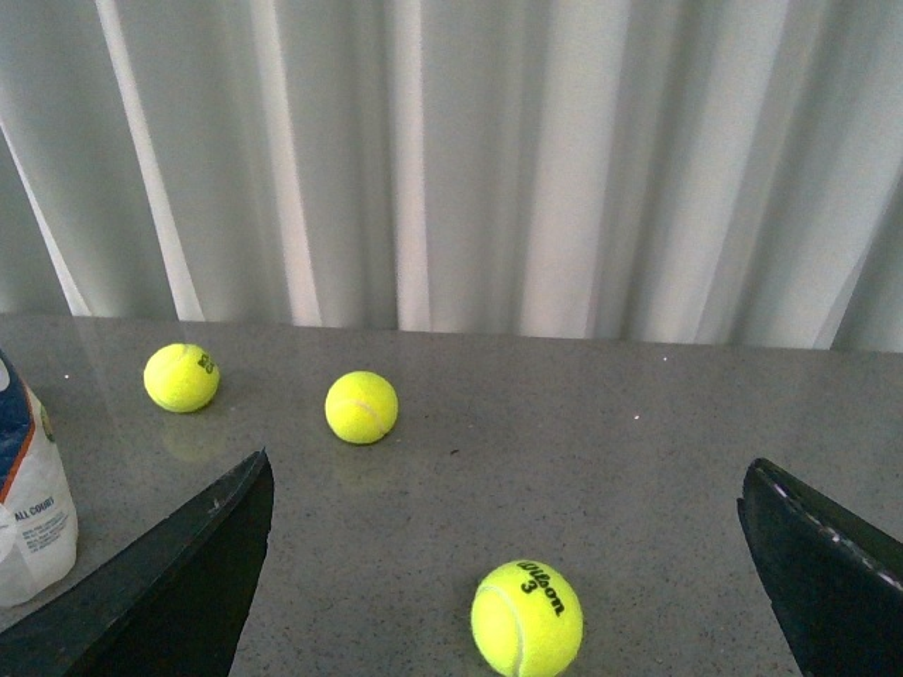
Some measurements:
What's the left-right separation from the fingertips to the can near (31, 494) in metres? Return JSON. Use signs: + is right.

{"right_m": -0.278}

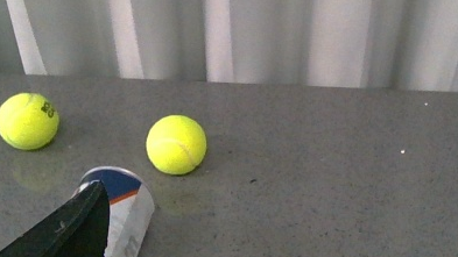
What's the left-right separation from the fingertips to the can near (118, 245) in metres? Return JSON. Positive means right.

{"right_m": -0.122}

